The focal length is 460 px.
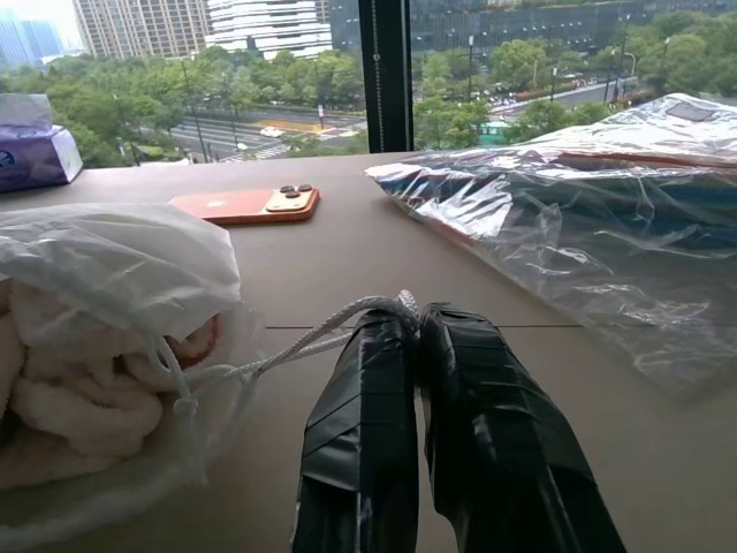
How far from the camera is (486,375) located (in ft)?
0.222

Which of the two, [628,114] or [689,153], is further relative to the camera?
[628,114]

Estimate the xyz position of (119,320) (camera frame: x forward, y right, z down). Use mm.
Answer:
(149, -80, 14)

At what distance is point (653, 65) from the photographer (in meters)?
0.861

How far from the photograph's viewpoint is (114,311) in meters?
0.150

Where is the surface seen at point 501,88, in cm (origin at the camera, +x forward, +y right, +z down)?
(95.5, 29.5, -39.9)

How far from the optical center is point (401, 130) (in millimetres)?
767

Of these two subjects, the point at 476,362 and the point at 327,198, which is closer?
the point at 476,362

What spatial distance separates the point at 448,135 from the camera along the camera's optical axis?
1029 millimetres

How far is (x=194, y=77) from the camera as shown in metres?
1.008

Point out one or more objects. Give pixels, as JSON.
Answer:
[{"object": "off-white ribbed towel", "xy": [62, 398]}, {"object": "white drawstring cord", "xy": [318, 330]}]

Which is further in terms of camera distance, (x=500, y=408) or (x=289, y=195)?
(x=289, y=195)

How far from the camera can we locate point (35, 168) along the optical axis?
0.583m

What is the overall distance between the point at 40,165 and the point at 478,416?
2.282 feet

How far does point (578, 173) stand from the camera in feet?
1.012

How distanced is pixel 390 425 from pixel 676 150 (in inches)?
12.92

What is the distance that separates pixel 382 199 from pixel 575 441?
1.397 ft

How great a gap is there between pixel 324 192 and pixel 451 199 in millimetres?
188
